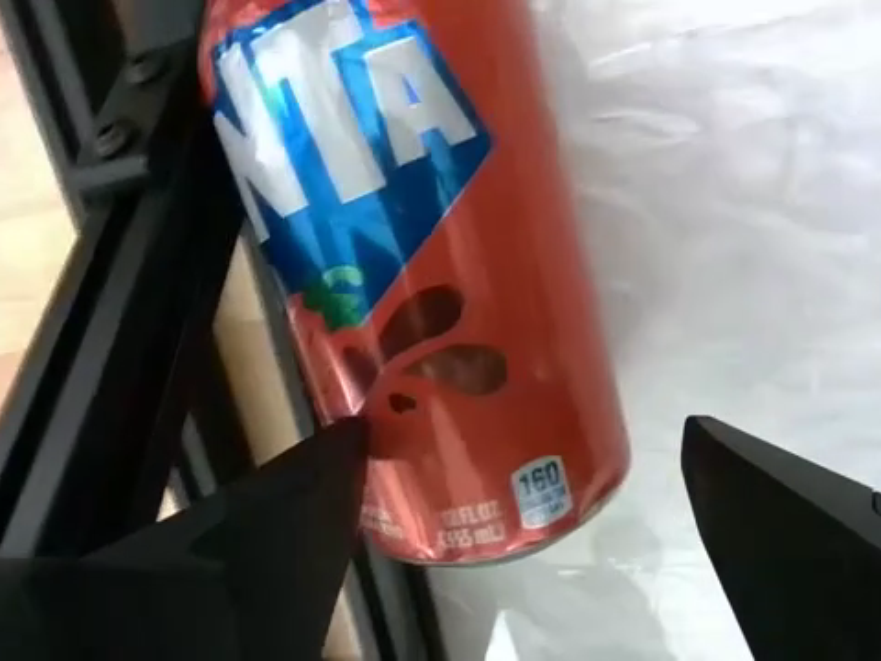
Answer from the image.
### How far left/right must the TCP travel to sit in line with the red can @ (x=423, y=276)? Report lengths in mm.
left: 17

